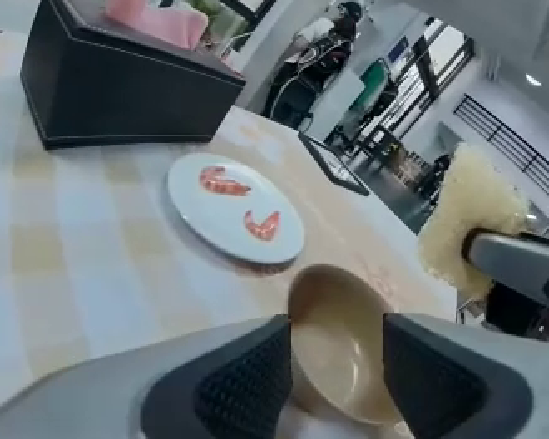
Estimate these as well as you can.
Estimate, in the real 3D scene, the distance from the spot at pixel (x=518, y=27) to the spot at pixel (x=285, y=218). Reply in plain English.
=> It's about 136.1 inches.
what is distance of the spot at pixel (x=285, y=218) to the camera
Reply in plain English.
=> The camera is 11.4 inches from the spot at pixel (x=285, y=218).
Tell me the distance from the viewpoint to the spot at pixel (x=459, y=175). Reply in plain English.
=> Maybe 5.0 inches.
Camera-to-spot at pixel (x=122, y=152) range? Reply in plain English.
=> Roughly 8.8 inches from the viewpoint.
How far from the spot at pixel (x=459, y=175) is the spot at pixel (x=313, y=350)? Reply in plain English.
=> Straight line: 6.5 inches.
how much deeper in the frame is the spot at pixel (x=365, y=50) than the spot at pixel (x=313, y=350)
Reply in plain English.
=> My estimate is 95.8 inches.
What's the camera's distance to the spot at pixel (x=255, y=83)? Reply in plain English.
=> Its depth is about 93.1 inches.
